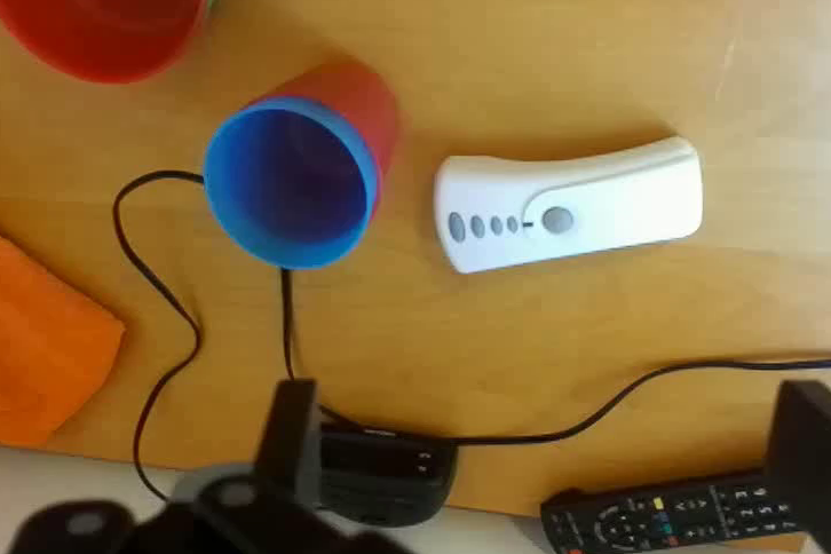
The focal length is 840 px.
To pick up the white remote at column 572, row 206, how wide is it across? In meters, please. ~0.047 meters
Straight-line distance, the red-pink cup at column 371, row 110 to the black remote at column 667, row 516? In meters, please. ~0.308 meters
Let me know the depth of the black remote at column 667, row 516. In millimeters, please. ~514 millimeters
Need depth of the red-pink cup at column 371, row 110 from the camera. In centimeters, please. ~39.0 centimeters
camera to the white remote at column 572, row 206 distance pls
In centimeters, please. ~40.8 centimeters
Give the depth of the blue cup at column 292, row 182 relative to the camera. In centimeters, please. ~42.7 centimeters
